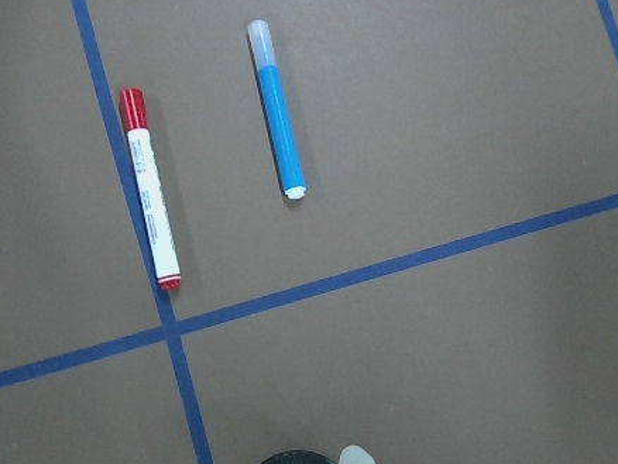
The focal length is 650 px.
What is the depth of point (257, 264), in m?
0.504
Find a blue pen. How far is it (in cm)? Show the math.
Position in the image: (258, 33)
Opposite edges: (256, 20), (296, 199)
Span in pixels = √((296 − 256)² + (199 − 20)²) = 183 px
Real span ≈ 14.6 cm
Depth = focal length × real span / span in pixels = 650 × 14.6 / 183 = 51.9 cm
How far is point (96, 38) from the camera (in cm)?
51.3
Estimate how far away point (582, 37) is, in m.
0.552
